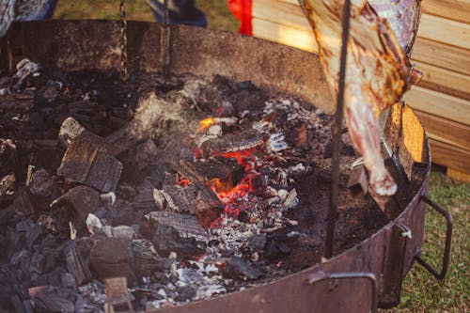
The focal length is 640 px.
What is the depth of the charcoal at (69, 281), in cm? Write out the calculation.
Opposite edges: (68, 272), (68, 288)
Real size ≈ 7.1 cm
Size in the image = 288 - 272 = 16 px
Depth = focal length * real size / size in the image = 640 * 7.1 / 16 = 284.0 cm
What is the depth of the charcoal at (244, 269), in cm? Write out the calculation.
Opposite edges: (226, 260), (261, 277)
Real size ≈ 19.3 cm
Size in the image = sqrt((261 - 226)^2 + (277 - 260)^2) = 39 px
Depth = focal length * real size / size in the image = 640 * 19.3 / 39 = 316.7 cm
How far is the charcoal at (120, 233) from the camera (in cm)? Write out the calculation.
Opposite edges: (102, 230), (135, 233)
Real size ≈ 16.9 cm
Size in the image = sqrt((135 - 102)^2 + (233 - 230)^2) = 33 px
Depth = focal length * real size / size in the image = 640 * 16.9 / 33 = 327.8 cm
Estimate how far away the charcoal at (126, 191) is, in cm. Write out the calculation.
Opposite edges: (116, 192), (137, 192)
Real size ≈ 12.0 cm
Size in the image = 137 - 116 = 21 px
Depth = focal length * real size / size in the image = 640 * 12.0 / 21 = 365.7 cm
